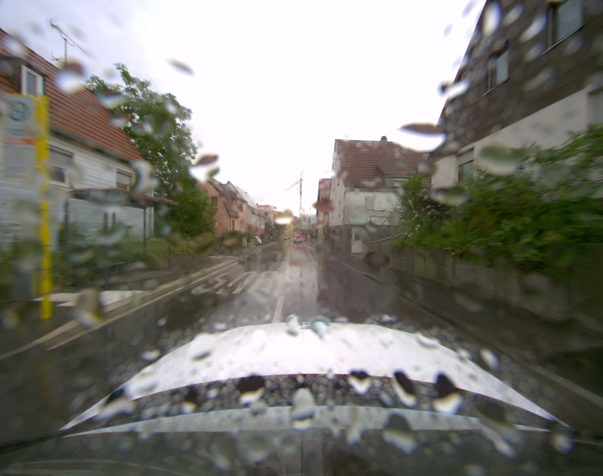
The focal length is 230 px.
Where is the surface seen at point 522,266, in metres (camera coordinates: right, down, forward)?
(3.82, 0.52, 3.97)

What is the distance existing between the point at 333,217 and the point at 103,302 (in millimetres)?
20082

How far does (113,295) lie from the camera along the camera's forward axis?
515 centimetres

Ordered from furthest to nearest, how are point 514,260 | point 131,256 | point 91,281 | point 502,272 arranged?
1. point 131,256
2. point 91,281
3. point 502,272
4. point 514,260

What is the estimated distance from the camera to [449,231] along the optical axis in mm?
6575

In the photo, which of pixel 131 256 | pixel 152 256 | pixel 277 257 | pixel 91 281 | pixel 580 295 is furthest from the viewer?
pixel 277 257

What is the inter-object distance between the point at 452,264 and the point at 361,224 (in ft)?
40.5

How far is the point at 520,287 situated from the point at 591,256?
46.5 inches

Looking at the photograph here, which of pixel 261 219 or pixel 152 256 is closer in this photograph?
pixel 152 256

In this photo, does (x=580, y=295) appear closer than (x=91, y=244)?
Yes

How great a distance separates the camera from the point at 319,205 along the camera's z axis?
37.8m

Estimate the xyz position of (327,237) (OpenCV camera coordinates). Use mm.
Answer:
(2621, 66, 27209)

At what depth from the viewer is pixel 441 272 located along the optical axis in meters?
6.32

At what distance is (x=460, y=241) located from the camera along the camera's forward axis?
5616 mm

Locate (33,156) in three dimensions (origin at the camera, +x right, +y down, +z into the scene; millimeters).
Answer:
(-4564, -1335, 3787)

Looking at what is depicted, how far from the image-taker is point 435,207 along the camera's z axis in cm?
825

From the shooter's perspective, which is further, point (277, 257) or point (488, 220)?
point (277, 257)

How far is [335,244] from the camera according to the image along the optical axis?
22496 millimetres

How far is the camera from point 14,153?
379 cm

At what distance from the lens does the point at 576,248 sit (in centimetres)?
333

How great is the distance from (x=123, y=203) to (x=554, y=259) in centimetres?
1113

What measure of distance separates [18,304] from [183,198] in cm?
1185

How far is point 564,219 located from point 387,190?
14.5 metres
